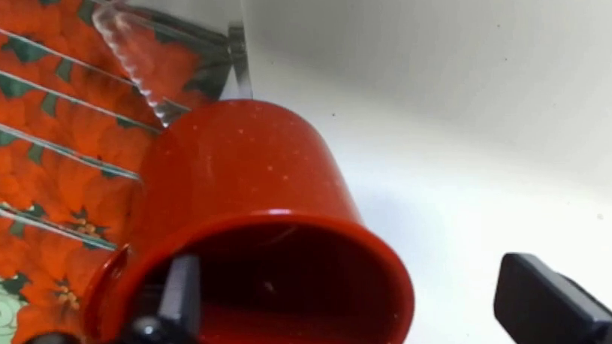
- Is pixel 52,27 or is the red cup at pixel 248,157 the farther one from the camera?
= pixel 52,27
- Please tell me whether pixel 81,288 or pixel 419,252 is farther from the camera.
= pixel 419,252
- Estimate how far from the lens pixel 479,320 is. Use meters. Just the number.
= 0.293
- Depth to pixel 552,108, please. Use meters. Just the number.
= 0.262
- Give me the direct distance from pixel 552,108 to the red cup at pixel 248,157. Use meters. Just the number.
= 0.159
